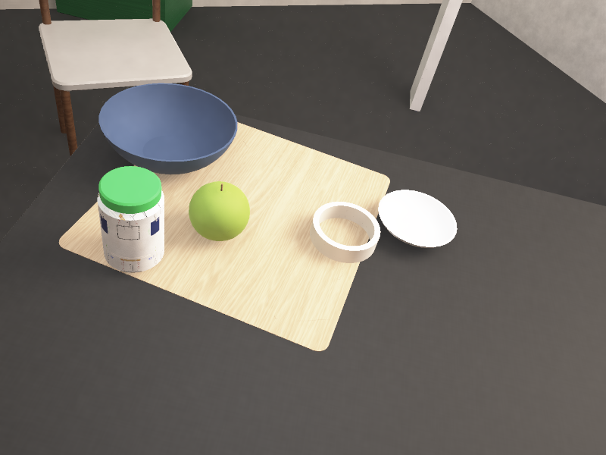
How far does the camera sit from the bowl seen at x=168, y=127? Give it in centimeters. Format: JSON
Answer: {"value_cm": 82.1}
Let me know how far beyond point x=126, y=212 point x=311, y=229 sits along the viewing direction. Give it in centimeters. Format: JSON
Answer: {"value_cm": 15.7}
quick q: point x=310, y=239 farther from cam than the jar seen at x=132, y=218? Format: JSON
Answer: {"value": true}
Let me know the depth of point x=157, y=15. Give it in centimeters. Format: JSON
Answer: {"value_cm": 200.3}
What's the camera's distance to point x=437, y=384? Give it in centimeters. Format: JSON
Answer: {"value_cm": 59.4}
